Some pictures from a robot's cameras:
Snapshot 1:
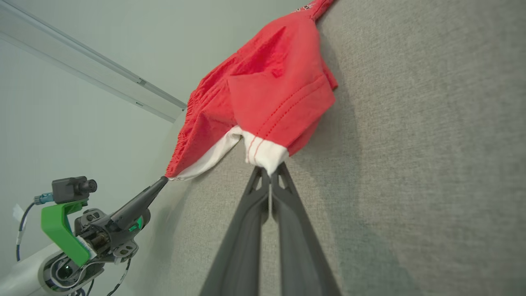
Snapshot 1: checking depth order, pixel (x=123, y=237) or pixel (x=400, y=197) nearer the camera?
Pixel (x=400, y=197).

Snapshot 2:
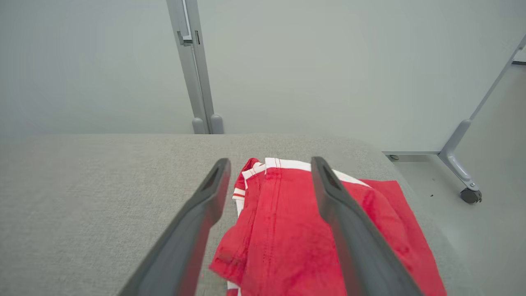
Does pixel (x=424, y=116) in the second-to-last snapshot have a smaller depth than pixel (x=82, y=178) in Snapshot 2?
Yes.

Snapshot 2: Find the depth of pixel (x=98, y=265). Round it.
18 centimeters.

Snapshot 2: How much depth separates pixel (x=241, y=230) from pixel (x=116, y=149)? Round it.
11 centimeters.

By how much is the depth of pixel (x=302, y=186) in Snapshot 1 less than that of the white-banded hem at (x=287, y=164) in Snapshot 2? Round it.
12 centimeters.

